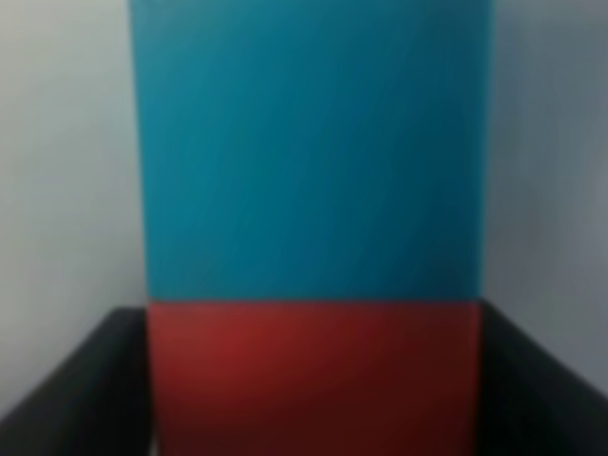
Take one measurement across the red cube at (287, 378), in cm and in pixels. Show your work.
Real size ≈ 4.4 cm
Endpoints: (151, 378), (477, 378)
Size in the image = 477 - 151 = 326 px
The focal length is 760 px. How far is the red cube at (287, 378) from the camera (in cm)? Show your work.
Depth = focal length × real size / size in the image = 760 × 4.4 / 326 = 10.3 cm
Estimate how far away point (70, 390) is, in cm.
10.2
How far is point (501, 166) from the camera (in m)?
0.131
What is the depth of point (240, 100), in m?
0.092
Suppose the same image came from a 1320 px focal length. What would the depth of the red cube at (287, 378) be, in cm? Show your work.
Depth = focal length × real size / size in the image = 1320 × 4.4 / 326 = 17.8 cm
